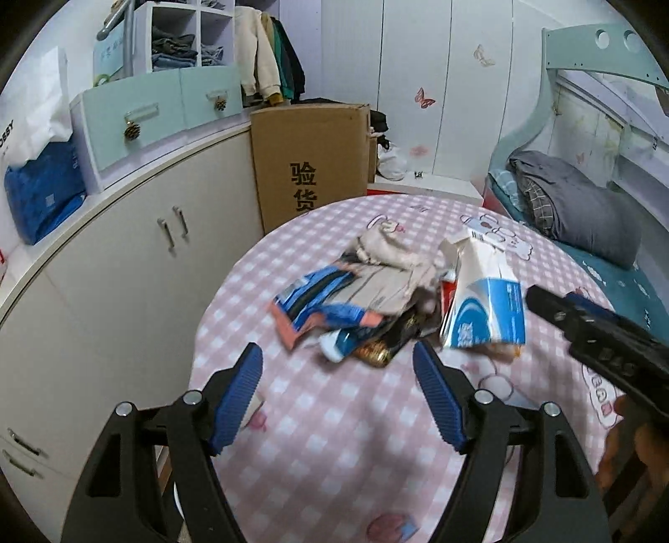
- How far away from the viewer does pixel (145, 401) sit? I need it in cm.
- ~54.3 cm
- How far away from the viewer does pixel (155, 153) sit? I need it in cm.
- ~57.6 cm
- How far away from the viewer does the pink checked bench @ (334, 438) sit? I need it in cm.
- ~15.4 cm
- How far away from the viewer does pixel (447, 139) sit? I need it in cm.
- ~132.5 cm
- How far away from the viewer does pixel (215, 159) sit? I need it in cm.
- ~74.3 cm
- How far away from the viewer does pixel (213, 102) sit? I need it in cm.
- ~72.8 cm
